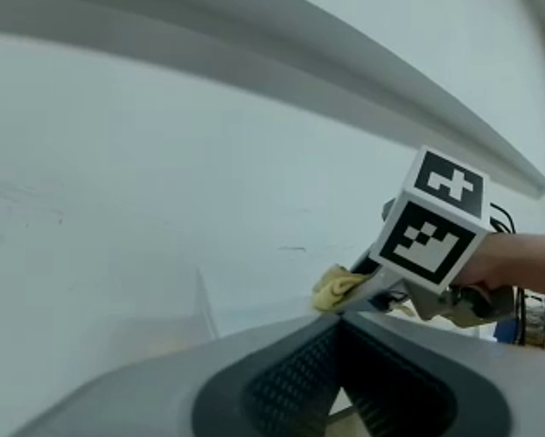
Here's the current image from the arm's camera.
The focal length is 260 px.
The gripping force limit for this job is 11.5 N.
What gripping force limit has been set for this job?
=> 11.5 N
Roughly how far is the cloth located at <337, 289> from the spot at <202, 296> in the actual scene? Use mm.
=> 383 mm
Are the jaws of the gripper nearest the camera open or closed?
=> The dark jaws appear to be closed or nearly closed, as they meet near their tips.
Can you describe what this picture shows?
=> A dark gripper points toward a pale wall, while on the right a person's hand holds another device with a black-and-white marker cube, next to a crumpled yellow cloth.
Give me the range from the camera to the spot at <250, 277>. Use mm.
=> 609 mm
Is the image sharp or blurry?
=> The image is rather soft and blurry, with little fine detail.
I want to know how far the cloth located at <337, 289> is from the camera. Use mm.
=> 274 mm
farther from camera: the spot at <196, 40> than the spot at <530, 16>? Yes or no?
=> No
